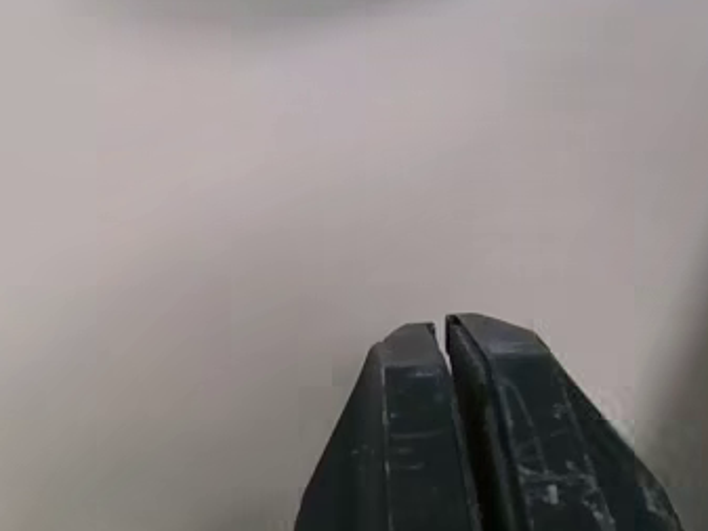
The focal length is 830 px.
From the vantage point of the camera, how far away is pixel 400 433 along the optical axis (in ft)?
0.23

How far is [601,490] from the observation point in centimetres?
6.6

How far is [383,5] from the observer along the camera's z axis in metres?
0.20

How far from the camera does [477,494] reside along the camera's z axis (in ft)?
0.23

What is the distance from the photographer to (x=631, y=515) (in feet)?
0.21

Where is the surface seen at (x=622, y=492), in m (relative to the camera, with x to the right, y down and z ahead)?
(0.022, 0.018, 0.067)

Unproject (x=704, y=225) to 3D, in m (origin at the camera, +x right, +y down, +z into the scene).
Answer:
(0.061, -0.007, 0.144)

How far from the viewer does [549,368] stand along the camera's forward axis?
0.08 m

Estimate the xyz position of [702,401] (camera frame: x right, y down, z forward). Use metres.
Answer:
(0.053, 0.021, 0.125)

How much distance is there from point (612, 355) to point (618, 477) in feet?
0.24

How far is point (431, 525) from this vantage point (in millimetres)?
63

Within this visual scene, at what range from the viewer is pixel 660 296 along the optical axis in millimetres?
139

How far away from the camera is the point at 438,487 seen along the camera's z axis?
6.6 centimetres
